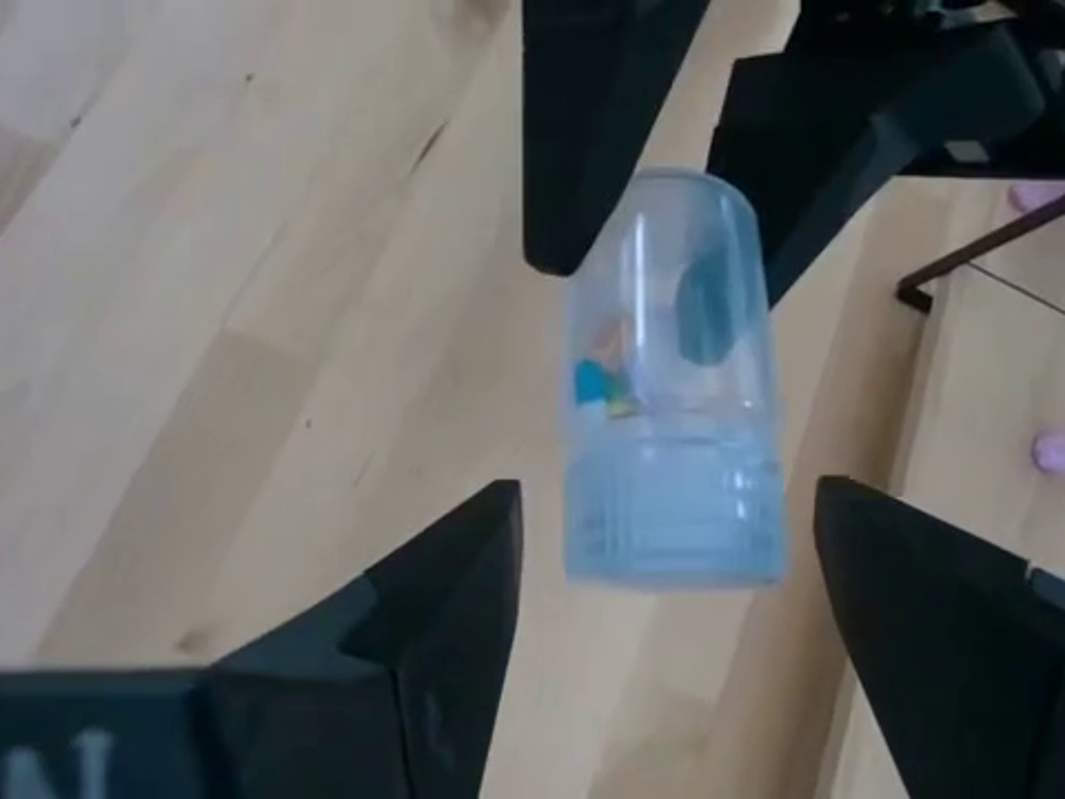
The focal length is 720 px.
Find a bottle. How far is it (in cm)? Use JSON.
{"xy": [677, 524], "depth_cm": 8.8}
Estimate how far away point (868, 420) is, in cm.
39.6
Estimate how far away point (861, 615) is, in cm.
9.0
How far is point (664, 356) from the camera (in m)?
0.096
